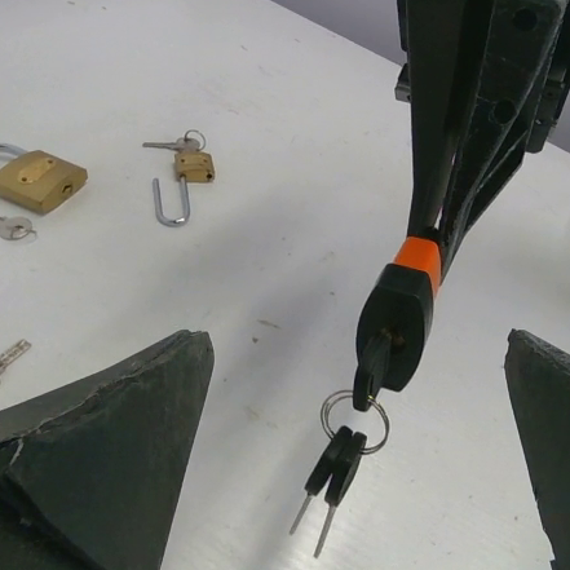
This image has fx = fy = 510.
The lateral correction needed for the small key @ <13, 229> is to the left.
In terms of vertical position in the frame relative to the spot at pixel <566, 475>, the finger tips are further up.
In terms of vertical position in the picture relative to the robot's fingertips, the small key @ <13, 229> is further up.
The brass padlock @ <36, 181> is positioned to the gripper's left.
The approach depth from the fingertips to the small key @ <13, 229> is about 15.4cm.
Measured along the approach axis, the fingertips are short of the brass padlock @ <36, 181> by 19.0cm.
